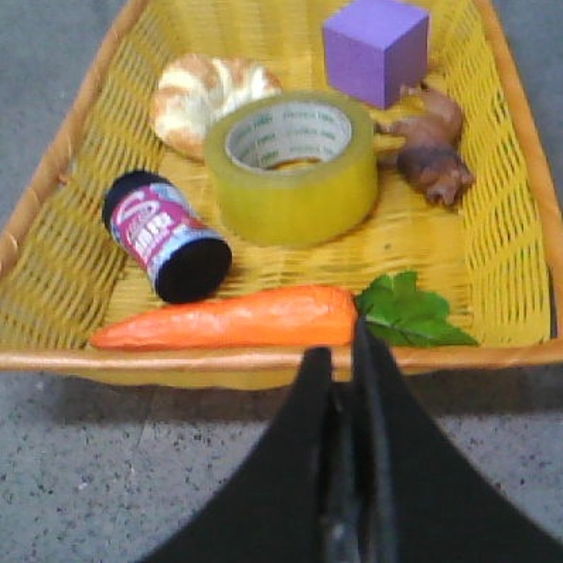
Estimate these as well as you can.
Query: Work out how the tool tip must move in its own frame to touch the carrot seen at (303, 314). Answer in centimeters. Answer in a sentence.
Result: It's 2.1 cm left, 10.2 cm down and 21.0 cm forward.
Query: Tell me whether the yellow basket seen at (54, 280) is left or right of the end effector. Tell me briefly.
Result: Looks like left.
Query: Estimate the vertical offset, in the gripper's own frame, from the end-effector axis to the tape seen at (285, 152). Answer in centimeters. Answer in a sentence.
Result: The up/down offset of the tape seen at (285, 152) from the tool axis, in the tool frame, is 6.6 cm down.
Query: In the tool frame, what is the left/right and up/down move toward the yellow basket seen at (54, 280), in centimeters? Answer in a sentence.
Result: Move 15.7 cm left and 10.0 cm down.
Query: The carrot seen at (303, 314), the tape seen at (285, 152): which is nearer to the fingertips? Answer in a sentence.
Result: The carrot, it's closer.
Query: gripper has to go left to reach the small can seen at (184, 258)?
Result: Yes.
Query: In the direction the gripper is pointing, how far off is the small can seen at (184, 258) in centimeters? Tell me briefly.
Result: About 24.7 cm.
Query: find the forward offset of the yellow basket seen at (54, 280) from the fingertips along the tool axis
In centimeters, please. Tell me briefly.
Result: 24.3 cm ahead.
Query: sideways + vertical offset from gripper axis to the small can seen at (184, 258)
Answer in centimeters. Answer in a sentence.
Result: Move 8.7 cm left and 8.8 cm down.
